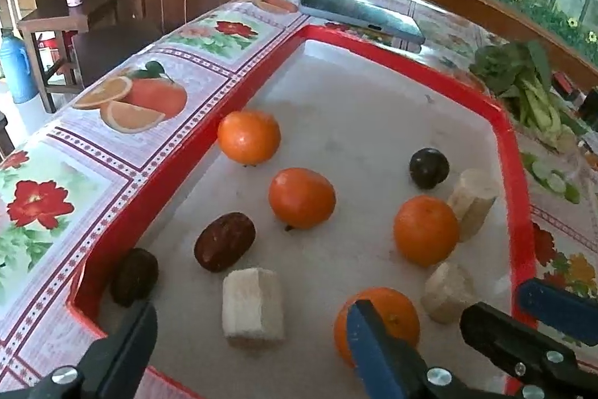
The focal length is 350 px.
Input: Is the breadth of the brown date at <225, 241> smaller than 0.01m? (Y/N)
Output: N
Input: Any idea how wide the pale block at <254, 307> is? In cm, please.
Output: 2.4cm
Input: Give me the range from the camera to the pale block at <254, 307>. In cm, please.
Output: 13.0cm
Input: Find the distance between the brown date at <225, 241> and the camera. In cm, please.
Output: 15.6cm
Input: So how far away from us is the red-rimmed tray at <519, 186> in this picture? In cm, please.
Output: 19.0cm
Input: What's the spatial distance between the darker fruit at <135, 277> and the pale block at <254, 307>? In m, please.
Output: 0.054m
